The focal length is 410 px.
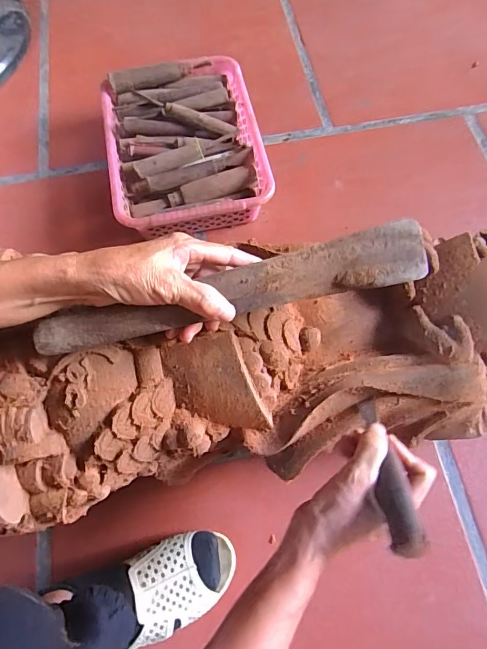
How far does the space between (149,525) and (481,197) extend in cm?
69.7

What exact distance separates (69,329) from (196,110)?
472 mm

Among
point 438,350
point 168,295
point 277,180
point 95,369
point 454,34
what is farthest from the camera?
point 454,34

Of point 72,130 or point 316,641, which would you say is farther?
point 72,130

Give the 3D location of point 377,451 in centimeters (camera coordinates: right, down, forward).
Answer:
(11.2, 10.6, 34.4)

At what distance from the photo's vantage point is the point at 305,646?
464 mm

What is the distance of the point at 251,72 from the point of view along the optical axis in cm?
78.7

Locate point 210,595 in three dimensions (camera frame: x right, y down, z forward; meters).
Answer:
(-0.037, 0.303, 0.460)

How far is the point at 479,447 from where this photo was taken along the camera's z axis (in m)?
0.535

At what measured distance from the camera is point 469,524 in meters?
0.503

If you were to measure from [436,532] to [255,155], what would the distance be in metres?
0.576

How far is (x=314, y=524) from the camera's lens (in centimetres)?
33.2

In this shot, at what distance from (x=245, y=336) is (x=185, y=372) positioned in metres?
0.067

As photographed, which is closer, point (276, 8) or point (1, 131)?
point (1, 131)

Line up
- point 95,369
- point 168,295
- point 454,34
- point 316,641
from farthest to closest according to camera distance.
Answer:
point 454,34 → point 316,641 → point 95,369 → point 168,295

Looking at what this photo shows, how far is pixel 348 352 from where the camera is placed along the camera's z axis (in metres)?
0.443

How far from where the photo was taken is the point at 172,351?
391 millimetres

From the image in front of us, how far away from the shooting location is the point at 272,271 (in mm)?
337

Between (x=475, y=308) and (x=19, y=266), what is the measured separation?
0.417m

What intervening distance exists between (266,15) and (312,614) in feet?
3.418

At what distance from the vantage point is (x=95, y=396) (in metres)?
0.367

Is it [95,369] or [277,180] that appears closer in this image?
[95,369]

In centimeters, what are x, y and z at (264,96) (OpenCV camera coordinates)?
(4.0, -42.6, 76.7)
